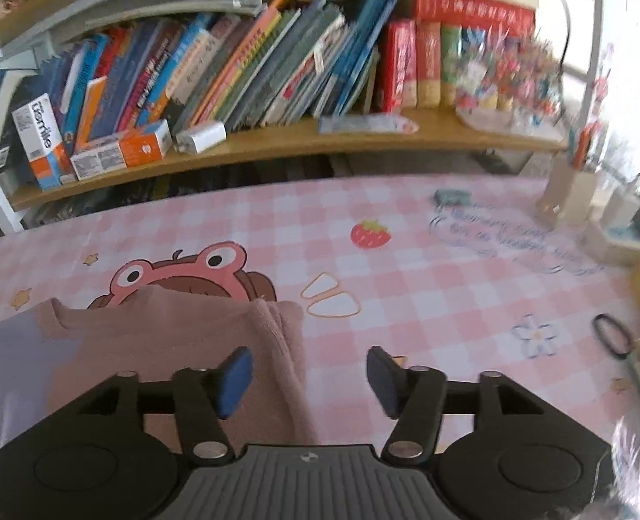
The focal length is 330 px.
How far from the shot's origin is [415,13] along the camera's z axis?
0.343 meters

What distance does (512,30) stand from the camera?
0.341 m

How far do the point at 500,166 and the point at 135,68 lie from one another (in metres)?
0.624

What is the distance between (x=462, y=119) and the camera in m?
0.427

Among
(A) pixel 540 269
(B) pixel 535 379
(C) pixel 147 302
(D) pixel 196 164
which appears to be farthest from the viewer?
(D) pixel 196 164

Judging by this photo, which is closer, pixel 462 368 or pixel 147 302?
pixel 462 368

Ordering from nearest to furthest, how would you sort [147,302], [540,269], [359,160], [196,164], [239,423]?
[239,423] < [147,302] < [540,269] < [196,164] < [359,160]

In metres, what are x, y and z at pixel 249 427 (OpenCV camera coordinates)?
(-0.037, 0.089, 0.158)

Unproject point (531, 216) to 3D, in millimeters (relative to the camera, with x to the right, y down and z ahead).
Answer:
(247, -53, 328)

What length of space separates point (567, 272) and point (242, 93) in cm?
43.6

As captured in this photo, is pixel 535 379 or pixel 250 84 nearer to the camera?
pixel 535 379

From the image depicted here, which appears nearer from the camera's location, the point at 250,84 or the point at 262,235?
the point at 262,235

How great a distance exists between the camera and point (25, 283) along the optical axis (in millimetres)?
285

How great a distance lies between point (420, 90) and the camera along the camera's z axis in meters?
0.455

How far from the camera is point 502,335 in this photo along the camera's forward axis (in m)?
0.221

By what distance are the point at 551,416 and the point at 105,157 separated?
0.492 m

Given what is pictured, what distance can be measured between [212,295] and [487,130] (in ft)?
1.376

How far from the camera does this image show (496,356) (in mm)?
208

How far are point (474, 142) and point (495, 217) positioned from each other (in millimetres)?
126

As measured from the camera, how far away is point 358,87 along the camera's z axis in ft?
1.317

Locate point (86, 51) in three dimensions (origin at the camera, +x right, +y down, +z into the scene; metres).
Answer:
(-0.314, -0.294, 0.302)

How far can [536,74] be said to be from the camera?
334 mm

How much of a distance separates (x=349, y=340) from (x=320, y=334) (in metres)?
0.021
